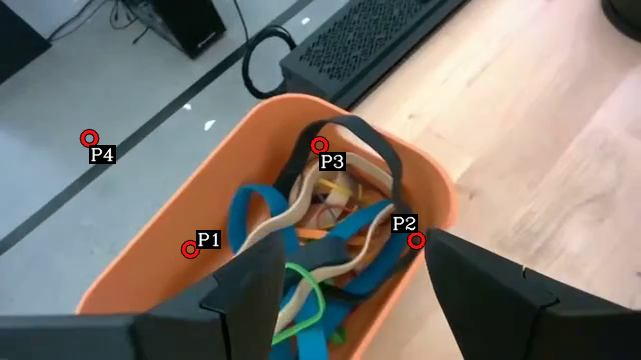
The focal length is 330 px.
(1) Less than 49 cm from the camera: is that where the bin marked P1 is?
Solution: yes
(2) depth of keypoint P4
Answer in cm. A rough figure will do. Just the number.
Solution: 148
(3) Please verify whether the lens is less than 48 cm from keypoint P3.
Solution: yes
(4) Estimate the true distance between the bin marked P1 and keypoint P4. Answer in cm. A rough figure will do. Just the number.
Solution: 161
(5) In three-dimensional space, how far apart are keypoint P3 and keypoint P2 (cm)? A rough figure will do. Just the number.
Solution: 10
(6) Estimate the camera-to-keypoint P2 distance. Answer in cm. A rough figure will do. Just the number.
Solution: 23
